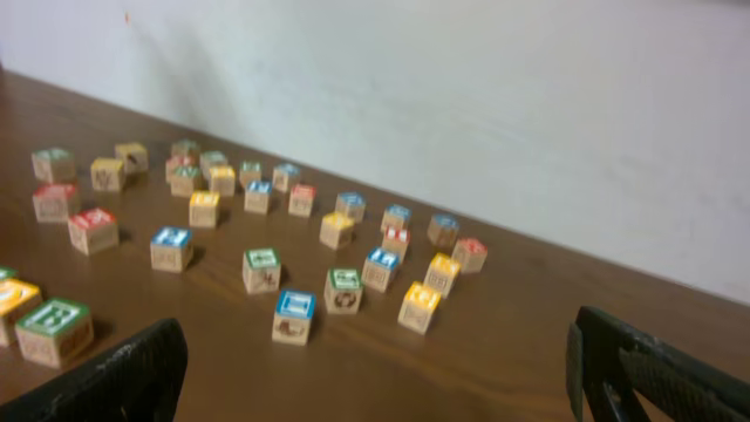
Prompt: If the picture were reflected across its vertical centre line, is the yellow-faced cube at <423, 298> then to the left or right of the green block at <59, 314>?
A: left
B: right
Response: A

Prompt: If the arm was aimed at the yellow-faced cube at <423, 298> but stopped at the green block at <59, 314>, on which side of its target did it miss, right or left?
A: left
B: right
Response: A

